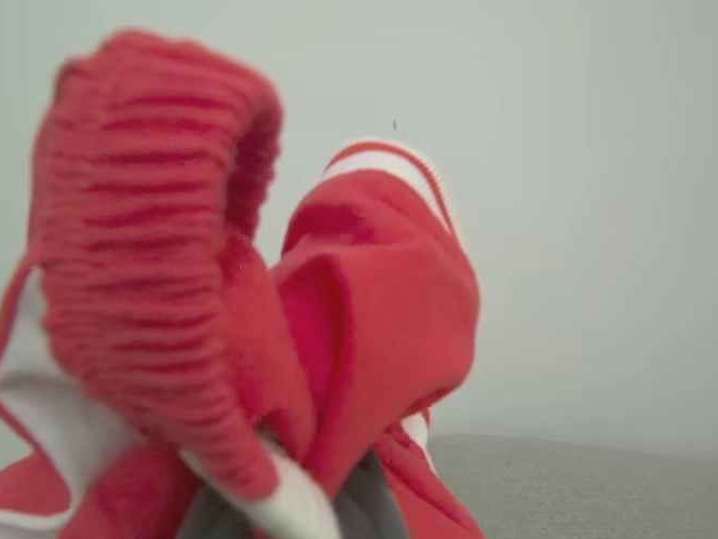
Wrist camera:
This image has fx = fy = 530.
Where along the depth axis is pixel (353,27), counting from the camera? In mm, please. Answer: ~524 mm.
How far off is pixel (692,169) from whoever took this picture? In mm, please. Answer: ~553 mm.
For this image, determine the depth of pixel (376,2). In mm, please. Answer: ~519 mm.
